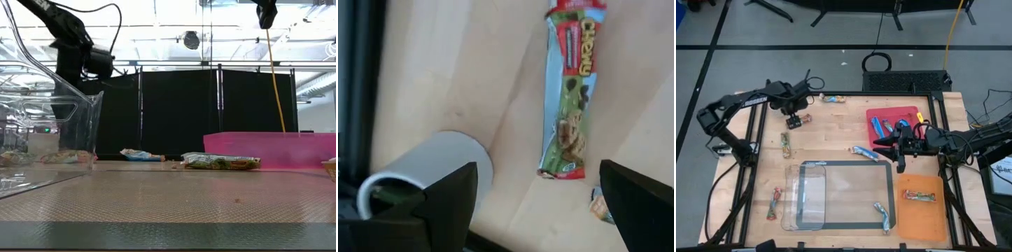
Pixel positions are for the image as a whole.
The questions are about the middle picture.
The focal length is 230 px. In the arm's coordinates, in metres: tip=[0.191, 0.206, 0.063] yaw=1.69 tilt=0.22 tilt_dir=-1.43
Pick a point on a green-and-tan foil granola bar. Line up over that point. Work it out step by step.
Green-and-tan foil granola bar: pixel (568, 91)
Spot straight below the gripper: (547, 130)
Offset right in the image ≈ 0.013 m
Offset up in the image ≈ 0.029 m
Image right, in the arm's axes = (cos(yaw), sin(yaw)) = (cos(1.69), sin(1.69)) = (-0.119, 0.993)
Image up, in the arm's axes = (-sin(yaw), cos(yaw)) = (-0.993, -0.119)
Move = offset right · image right + offset up · image up = 0.013 · (-0.119, 0.993) + 0.029 · (-0.993, -0.119) = (-0.030, 0.009) m
Goal = tip + move = (0.191, 0.206) + (-0.030, 0.009) = (0.161, 0.215) m
Distance to move = √((-0.030)² + 0.009²) = 0.031 m
Lined up before the move (within 0.02 m)? 0.031 ≥ 0.02, so no
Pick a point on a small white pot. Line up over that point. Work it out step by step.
Small white pot: pixel (430, 171)
Spot straight below the gripper: (547, 130)
Offset right in the image ≈ -0.070 m
Offset up in the image ≈ -0.020 m
Image right, in the arm's axes = (cos(yaw), sin(yaw)) = (cos(1.69), sin(1.69)) = (-0.119, 0.993)
Image up, in the arm's axes = (-sin(yaw), cos(yaw)) = (-0.993, -0.119)
Move = offset right · image right + offset up · image up = -0.070 · (-0.119, 0.993) + (-0.020) · (-0.993, -0.119) = (0.028, -0.067) m
Goal = tip + move = (0.191, 0.206) + (0.028, -0.067) = (0.219, 0.139) m
Distance to move = √(0.028² + (-0.067)²) = 0.073 m
Lined up before the move (within 0.02 m)? 0.073 ≥ 0.02, so no
